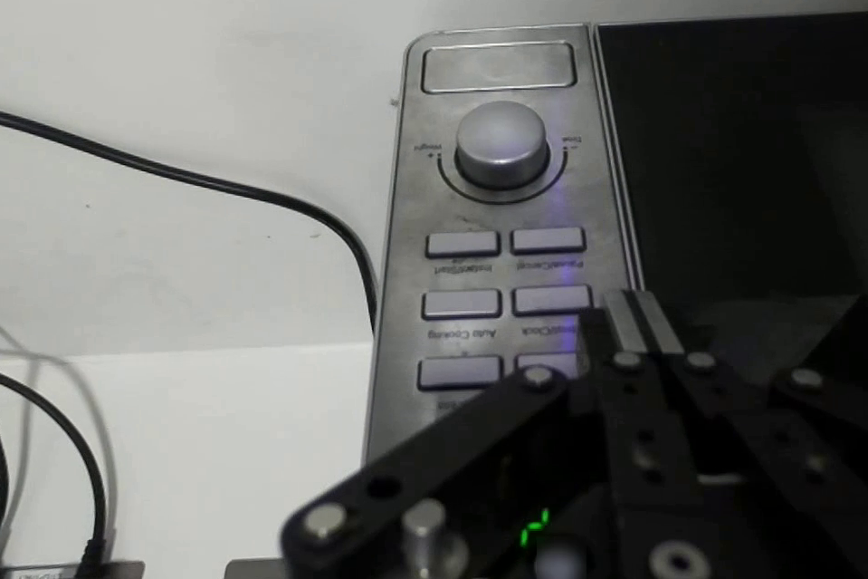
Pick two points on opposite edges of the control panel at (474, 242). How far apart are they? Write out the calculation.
True size ~ 8.0 cm
Edges: (385, 233), (636, 259)
Apparent size = sqrt((636 - 385)**2 + (259 - 233)**2) = 252 px
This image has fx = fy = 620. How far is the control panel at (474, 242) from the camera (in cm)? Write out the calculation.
Depth = focal length * true size / apparent size = 620 * 8.0 / 252 = 19.7 cm
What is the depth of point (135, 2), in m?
0.260
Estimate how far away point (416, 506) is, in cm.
8.7
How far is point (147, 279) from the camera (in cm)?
43.1
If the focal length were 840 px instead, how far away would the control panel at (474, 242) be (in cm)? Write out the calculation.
Depth = focal length * true size / apparent size = 840 * 8.0 / 252 = 26.7 cm
